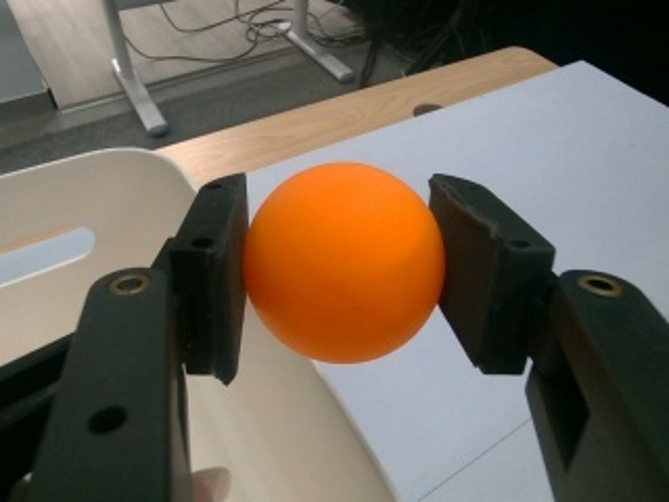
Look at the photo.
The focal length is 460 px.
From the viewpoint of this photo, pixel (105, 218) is 0.231 m away.
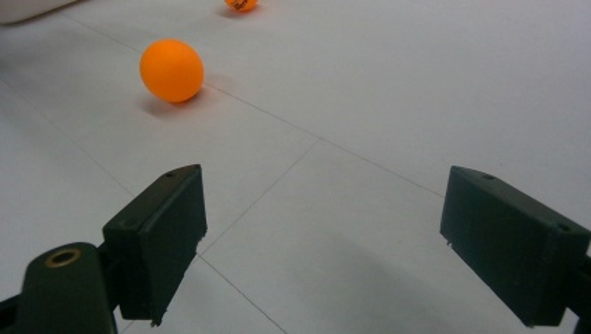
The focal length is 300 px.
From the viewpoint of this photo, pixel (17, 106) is 0.226 m away.
